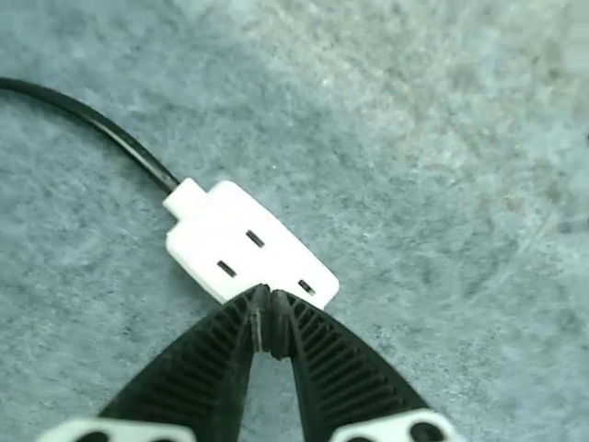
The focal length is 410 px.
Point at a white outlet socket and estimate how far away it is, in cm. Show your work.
Position in the image: (239, 241)
Opposite edges: (206, 291), (277, 220)
Size in pixels = √((277 - 206)² + (291 - 220)²) = 100 px
True size ≈ 3.1 cm
Depth = focal length · true size / size in pixels = 410 · 3.1 / 100 = 12.7 cm
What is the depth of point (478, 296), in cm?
14.9
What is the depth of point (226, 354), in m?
0.096
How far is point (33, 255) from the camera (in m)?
0.142
